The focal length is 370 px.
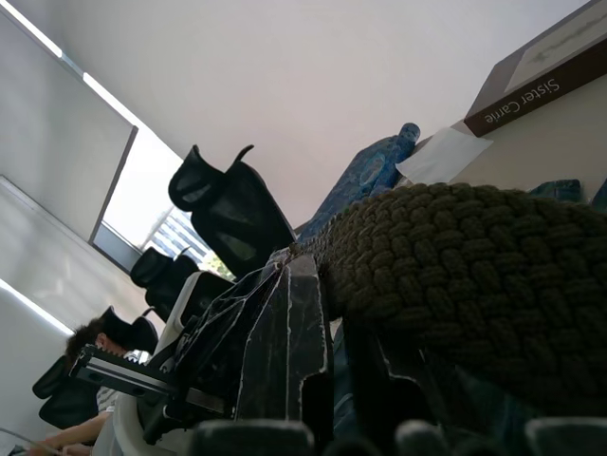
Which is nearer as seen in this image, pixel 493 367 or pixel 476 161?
pixel 493 367

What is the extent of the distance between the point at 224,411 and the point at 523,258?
0.429 feet

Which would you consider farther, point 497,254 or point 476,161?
point 476,161

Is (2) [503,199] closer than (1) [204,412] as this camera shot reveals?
Yes

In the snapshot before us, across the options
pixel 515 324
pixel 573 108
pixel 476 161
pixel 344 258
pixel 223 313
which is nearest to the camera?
pixel 515 324

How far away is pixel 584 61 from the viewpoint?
0.413m

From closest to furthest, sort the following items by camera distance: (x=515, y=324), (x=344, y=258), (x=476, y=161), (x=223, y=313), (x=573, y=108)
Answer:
(x=515, y=324) < (x=344, y=258) < (x=223, y=313) < (x=573, y=108) < (x=476, y=161)

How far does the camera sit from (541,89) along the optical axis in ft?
1.505

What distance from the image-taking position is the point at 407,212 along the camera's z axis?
3.05 inches

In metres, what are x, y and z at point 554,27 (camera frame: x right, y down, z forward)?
(0.358, -0.285, 0.531)

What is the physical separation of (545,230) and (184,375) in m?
0.134

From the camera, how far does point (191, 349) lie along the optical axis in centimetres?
14.7

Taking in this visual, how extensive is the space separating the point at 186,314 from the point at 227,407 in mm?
76

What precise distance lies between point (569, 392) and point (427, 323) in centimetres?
2.3

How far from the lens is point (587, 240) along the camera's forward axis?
0.207 ft

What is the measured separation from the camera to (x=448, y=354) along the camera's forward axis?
0.206 feet

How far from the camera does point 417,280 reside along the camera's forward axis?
0.216 ft

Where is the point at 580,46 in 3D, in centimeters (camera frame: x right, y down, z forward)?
(31.2, -20.3, 42.0)

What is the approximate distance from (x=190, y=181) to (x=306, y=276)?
126.5 centimetres

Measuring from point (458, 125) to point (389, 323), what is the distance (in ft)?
2.144

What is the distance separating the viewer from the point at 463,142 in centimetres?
57.3

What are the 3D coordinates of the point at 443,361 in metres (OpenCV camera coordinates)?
(0.024, 0.023, 0.064)

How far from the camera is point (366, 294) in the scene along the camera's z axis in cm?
6.9
